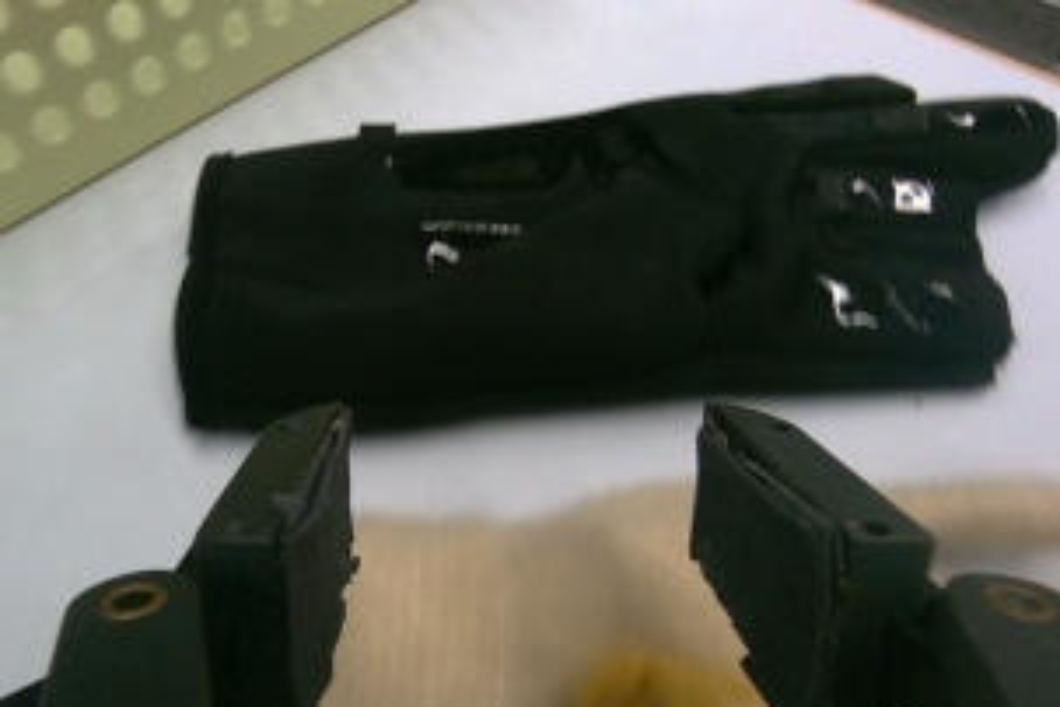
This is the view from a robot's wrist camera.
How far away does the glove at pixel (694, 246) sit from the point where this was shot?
17.1 centimetres
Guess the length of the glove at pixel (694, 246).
18.9 centimetres
